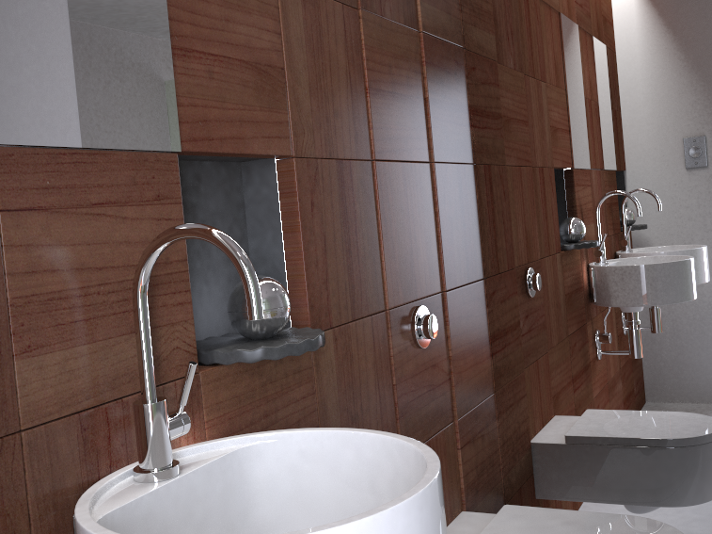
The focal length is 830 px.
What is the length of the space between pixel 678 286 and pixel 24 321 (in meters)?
1.63

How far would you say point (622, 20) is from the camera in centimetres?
207

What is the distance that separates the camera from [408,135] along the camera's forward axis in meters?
1.92

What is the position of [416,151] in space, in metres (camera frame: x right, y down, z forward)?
(0.14, -0.27, 1.95)

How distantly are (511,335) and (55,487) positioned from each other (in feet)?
5.00

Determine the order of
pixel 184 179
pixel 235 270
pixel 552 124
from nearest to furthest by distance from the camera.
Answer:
pixel 184 179 < pixel 235 270 < pixel 552 124

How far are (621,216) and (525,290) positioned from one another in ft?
1.06

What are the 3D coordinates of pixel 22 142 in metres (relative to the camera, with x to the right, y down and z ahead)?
(-0.38, -0.14, 0.95)

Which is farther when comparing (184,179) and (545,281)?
(545,281)

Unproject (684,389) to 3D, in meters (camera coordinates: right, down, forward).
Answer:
(0.82, 0.31, 2.10)

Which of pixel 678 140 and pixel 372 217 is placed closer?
pixel 372 217

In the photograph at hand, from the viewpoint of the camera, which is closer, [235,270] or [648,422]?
[235,270]

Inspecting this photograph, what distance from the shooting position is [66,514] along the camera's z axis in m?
0.98

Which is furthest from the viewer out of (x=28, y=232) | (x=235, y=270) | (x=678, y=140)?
(x=678, y=140)

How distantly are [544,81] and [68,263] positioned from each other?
152cm

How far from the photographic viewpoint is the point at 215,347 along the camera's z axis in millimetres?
1285

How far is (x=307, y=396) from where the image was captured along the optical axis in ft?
4.82

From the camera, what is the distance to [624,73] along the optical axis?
2083 mm

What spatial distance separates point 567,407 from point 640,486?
10.4 inches

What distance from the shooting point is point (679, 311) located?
2.08 meters

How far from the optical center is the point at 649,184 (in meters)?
2.08

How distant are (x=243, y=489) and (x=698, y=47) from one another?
1543mm

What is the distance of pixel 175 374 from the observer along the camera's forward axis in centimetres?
117
